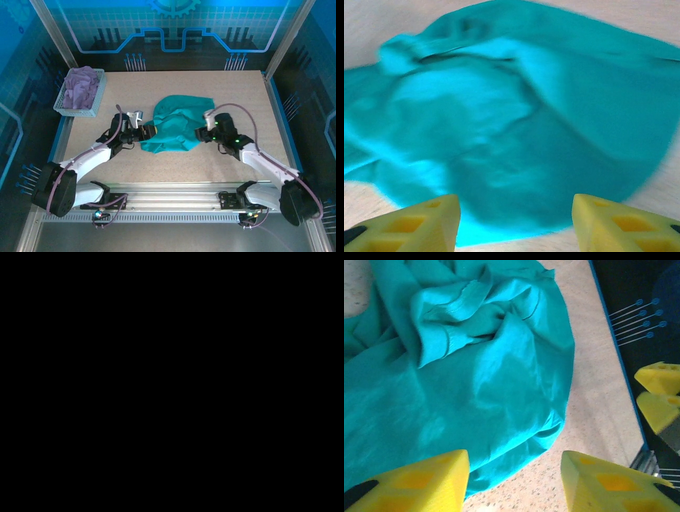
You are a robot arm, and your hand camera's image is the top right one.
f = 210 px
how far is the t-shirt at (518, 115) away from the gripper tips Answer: 5.4in
